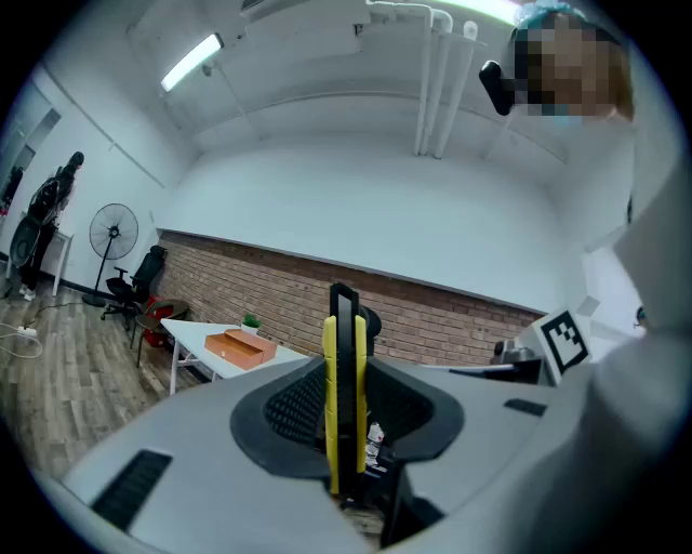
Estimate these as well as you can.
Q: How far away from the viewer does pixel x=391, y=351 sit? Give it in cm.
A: 107cm
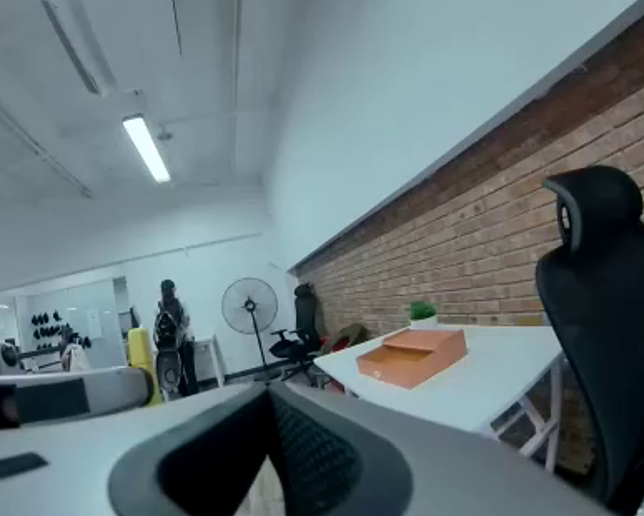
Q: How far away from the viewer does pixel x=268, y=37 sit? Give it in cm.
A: 175cm
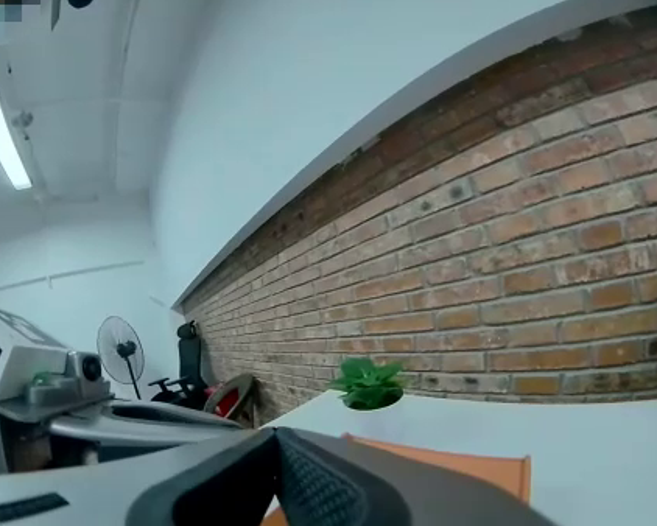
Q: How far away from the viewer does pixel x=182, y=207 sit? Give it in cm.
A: 165cm
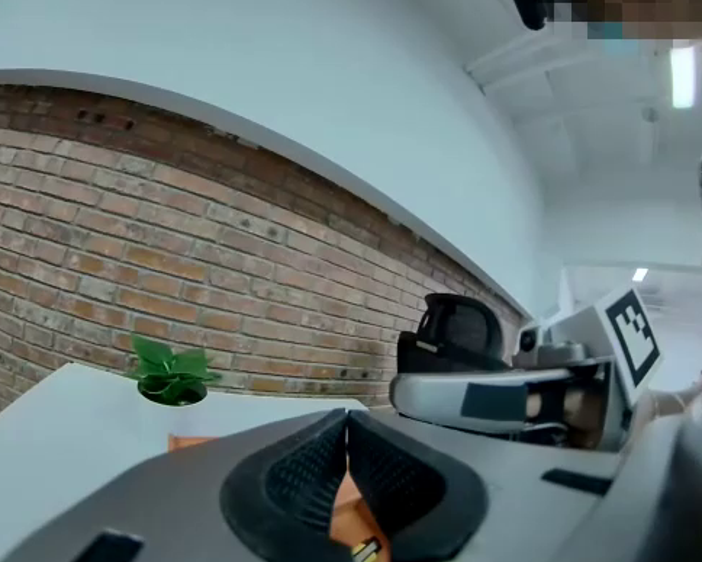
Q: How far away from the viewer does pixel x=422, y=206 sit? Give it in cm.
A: 83cm
